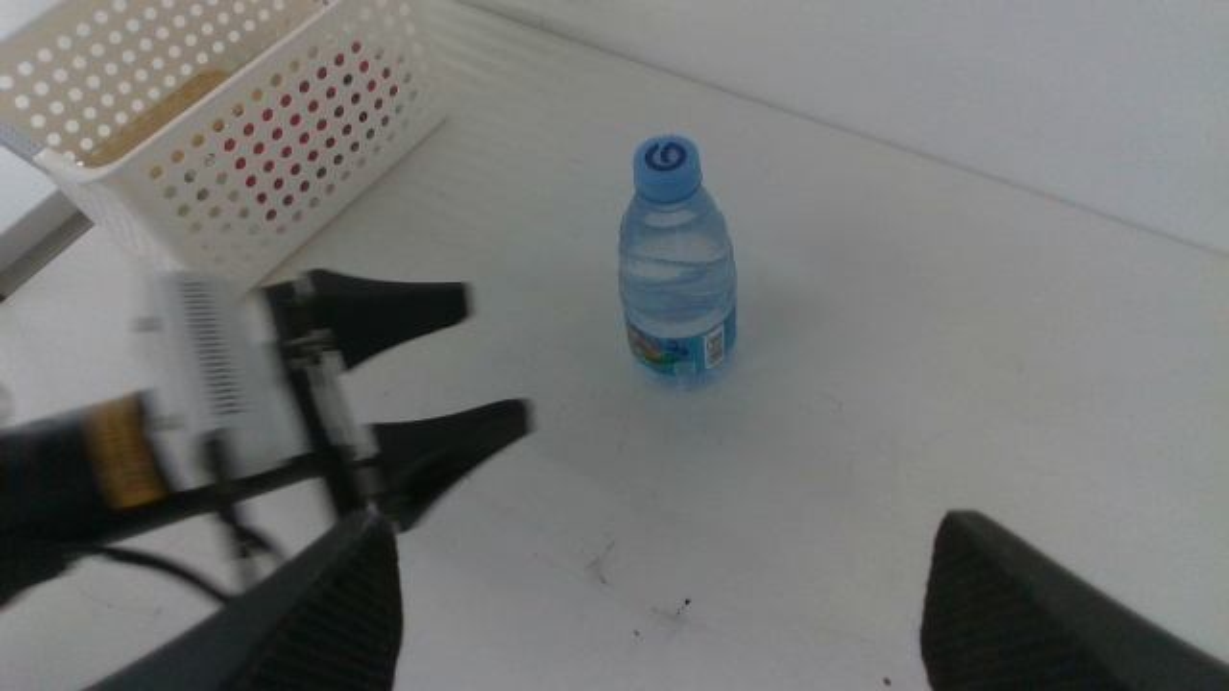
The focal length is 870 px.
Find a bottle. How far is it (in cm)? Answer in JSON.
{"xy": [676, 271], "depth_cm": 44.5}
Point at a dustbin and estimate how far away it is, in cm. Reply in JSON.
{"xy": [250, 116], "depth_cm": 53.1}
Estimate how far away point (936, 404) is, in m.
0.51
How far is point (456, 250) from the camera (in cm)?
61.2
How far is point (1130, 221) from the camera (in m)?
0.57
